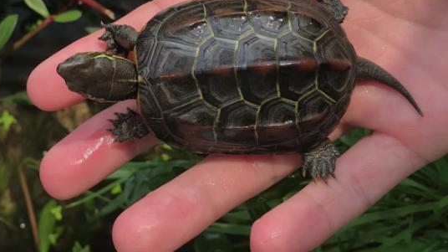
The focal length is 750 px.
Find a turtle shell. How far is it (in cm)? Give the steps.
Location: (245, 73)
Edge pixels: (140, 78), (355, 68)
Size in pixels = sqrt((355 - 140)**2 + (78 - 68)**2) = 215 px
Real size ~ 6.9 cm
Depth = focal length * real size / size in pixels = 750 * 6.9 / 215 = 24.1 cm
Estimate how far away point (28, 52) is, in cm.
32.8
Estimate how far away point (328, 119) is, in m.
0.243
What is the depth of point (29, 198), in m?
0.306
